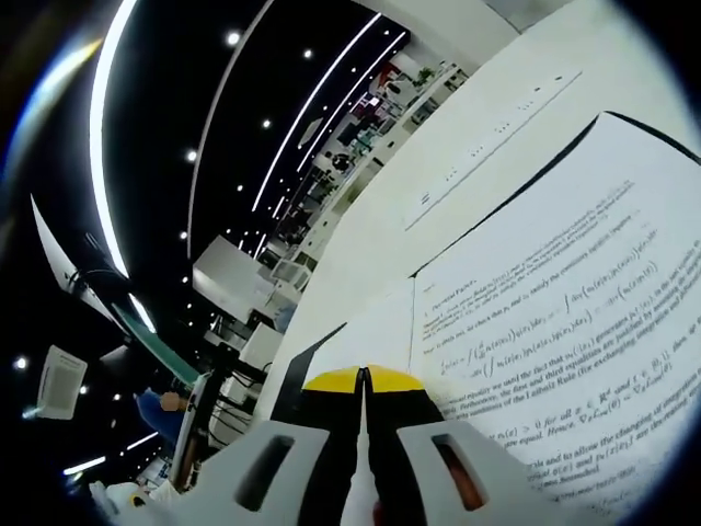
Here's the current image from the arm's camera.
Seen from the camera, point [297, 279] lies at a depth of 322.1 centimetres.
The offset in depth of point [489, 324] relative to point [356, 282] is -21.6 centimetres.
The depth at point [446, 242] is 16.9 centimetres.
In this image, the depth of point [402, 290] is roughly 17.2 centimetres.
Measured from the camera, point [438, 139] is 36.8 centimetres away.
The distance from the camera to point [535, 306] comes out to 6.8 centimetres.
